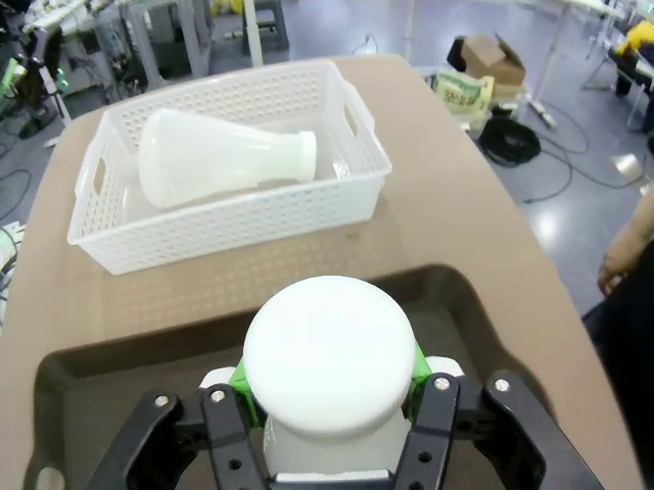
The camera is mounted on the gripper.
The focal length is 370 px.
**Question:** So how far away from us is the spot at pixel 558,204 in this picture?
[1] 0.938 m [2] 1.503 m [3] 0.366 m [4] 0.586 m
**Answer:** 2

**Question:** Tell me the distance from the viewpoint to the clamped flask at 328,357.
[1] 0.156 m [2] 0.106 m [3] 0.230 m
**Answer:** 2

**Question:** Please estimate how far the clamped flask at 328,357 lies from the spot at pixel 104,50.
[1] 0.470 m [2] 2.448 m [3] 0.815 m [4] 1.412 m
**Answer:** 2

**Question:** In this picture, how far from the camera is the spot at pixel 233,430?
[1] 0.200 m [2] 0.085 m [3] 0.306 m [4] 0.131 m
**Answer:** 2

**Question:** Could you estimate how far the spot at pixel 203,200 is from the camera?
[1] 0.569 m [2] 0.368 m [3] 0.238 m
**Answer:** 2

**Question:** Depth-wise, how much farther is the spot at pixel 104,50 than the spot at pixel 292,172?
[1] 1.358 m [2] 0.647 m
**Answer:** 1

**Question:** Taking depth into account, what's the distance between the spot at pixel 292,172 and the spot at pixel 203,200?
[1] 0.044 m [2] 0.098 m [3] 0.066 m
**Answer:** 2

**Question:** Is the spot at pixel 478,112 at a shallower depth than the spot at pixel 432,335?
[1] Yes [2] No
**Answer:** 2

